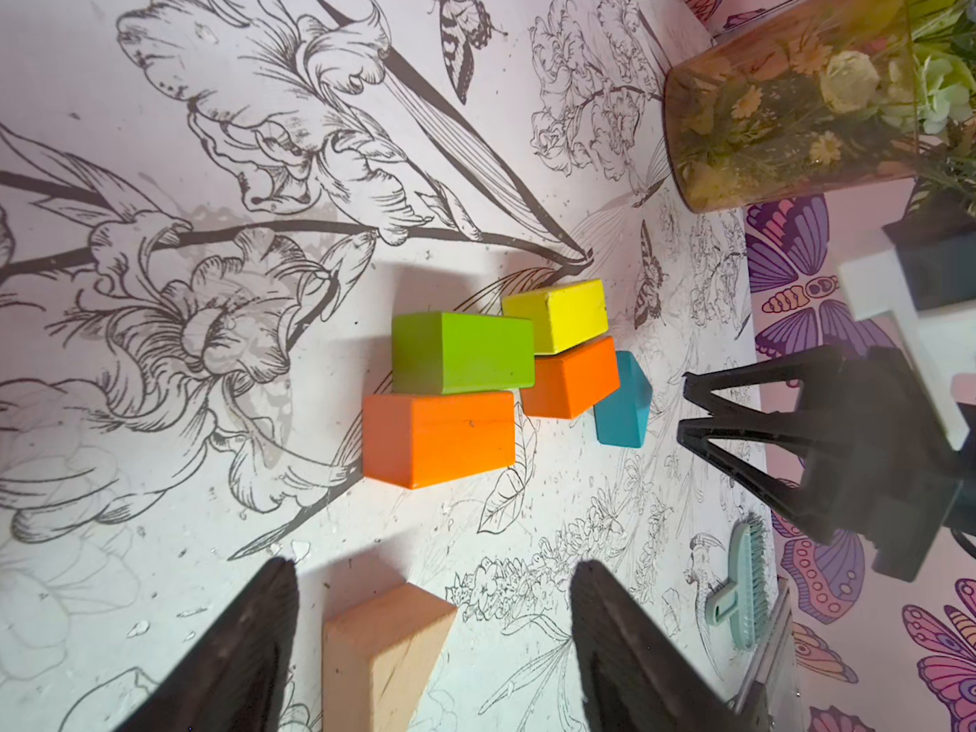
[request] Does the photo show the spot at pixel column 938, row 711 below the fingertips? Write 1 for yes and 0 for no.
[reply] 1
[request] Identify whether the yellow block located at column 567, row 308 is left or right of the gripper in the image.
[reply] right
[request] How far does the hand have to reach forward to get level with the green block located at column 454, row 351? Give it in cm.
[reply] 9.1 cm
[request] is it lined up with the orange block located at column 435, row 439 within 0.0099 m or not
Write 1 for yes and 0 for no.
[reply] 0
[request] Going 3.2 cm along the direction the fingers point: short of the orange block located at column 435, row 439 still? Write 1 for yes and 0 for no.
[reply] 1
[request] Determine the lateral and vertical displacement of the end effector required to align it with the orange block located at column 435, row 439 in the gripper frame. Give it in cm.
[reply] left: 0.2 cm and down: 2.2 cm
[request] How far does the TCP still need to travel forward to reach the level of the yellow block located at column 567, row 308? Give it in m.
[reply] 0.154 m
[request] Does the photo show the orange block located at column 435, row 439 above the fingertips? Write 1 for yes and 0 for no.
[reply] 1
